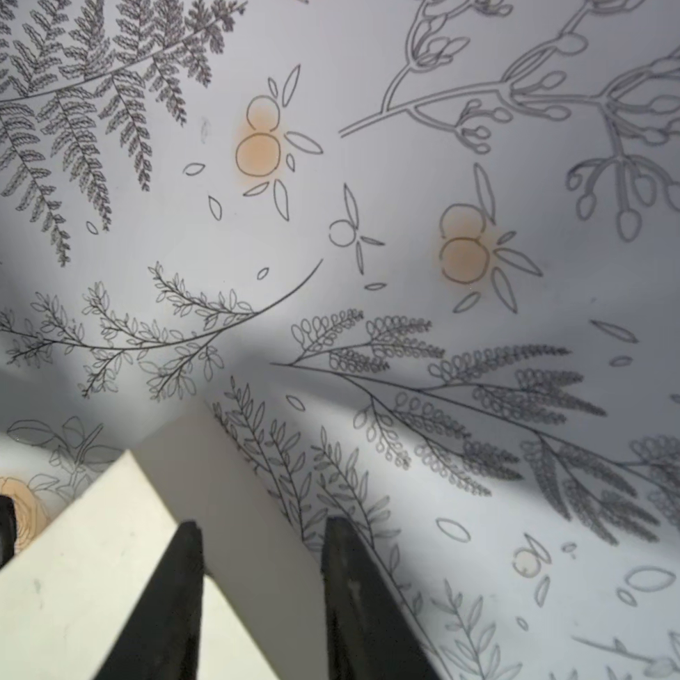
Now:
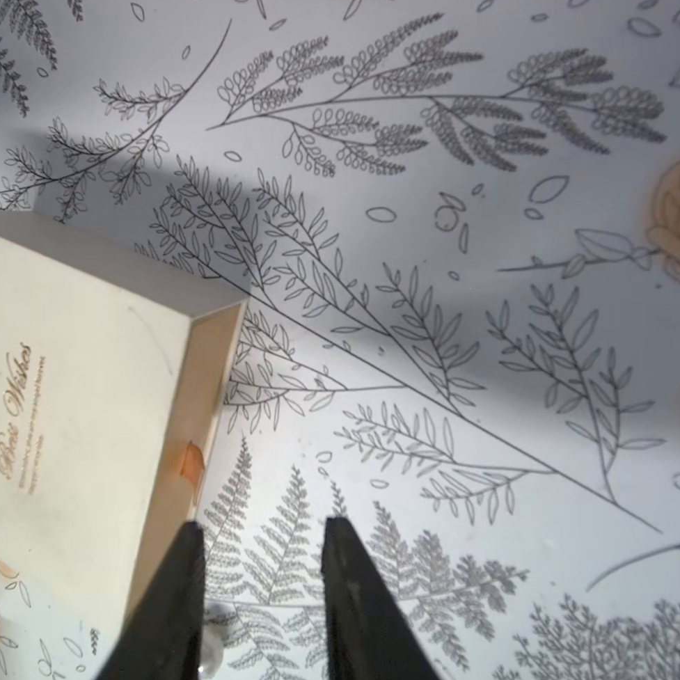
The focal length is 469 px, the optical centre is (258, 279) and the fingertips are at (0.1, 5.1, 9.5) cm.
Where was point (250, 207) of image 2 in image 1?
[305, 463]
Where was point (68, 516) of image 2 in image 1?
out of view
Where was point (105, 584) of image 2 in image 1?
out of view
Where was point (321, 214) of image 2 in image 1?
[385, 503]
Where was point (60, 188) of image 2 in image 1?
[90, 357]
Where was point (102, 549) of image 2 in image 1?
out of view
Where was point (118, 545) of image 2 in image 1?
out of view
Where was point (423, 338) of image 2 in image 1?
[473, 672]
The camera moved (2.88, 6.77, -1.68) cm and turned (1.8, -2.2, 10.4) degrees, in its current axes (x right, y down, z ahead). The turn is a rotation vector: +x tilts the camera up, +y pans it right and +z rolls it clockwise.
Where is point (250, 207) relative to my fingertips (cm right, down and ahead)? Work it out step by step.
In image 1: (305, 463)
Lens distortion: small
Without the rotation = (305, 463) rotated by (-1.8, 2.2, -10.4) degrees = (358, 468)
Parallax in y = 468 - 207 = 261 px
Pixels from centre = 468 - 279 = 189 px
Depth = (focal length * move down - pixels from centre * move ahead) / parallax = (469 * 6.77 - 189 * (-1.68)) / 261 = (3175.13 - (-317.52)) / 261 = 3492.65 / 261 = 13.4 cm
Right of the camera: about -0.2 cm
Down from the camera: about -1.9 cm
From the fingertips = (right, down, depth) - fingertips = (-0.2, -1.9, 13.4) - (0.1, 5.1, 9.5) = (-0.3, -7.0, 3.9) cm
Would closing now pinch that exact spot? no
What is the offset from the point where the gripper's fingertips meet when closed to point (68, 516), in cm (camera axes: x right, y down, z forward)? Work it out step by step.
In image 1: out of view, so can't triangulate
Depth: about 13.2 cm
Right of the camera: about -5.4 cm
Down from the camera: about 6.2 cm
From the fingertips = (right, down, depth) - fingertips = (-5.4, 6.2, 13.2) - (0.1, 5.1, 9.5) = (-5.5, 1.1, 3.7) cm
Would closing now pinch that exact spot? no
